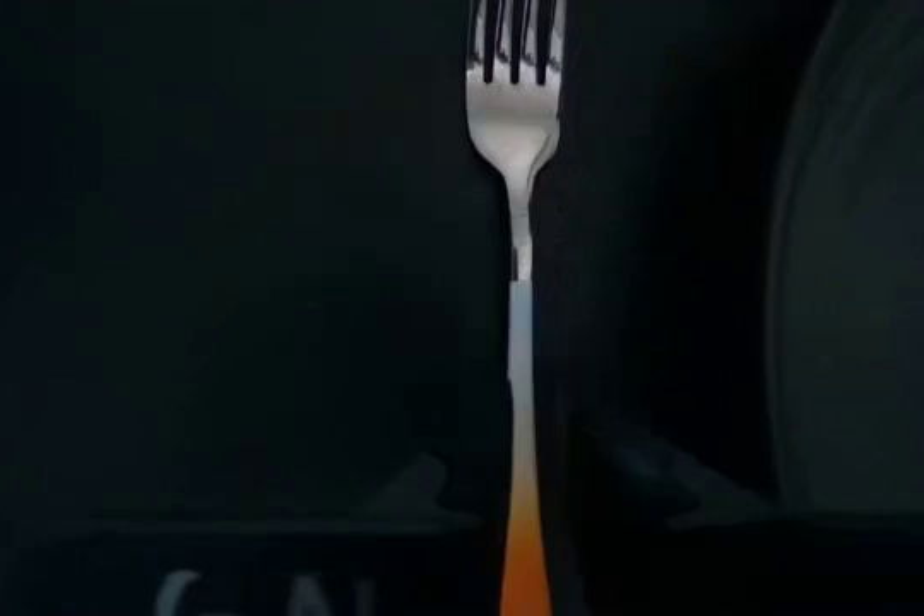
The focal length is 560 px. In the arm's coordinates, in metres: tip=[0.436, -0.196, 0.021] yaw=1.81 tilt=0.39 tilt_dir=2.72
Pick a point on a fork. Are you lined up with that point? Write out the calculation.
Fork: pixel (517, 257)
Where the gripper would land: (521, 397)
Error right in the picture ≈ -0.002 m
Error up in the picture ≈ 0.030 m
Picture right, in the arm's axes = (cos(yaw), sin(yaw)) = (cos(1.81), sin(1.81)) = (-0.237, 0.972)
Picture up, in the arm's axes = (-sin(yaw), cos(yaw)) = (-0.972, -0.237)
Move = error right × picture right + error up × picture up = -0.002 × (-0.237, 0.972) + 0.030 × (-0.972, -0.237) = (-0.029, -0.009) m
Target = tip + move = (0.436, -0.196) + (-0.029, -0.009) = (0.407, -0.205) m
Distance to move = √((-0.029)² + (-0.009)²) = 0.030 m
Lined up (within 0.02 m)? 0.030 ≥ 0.02, so no
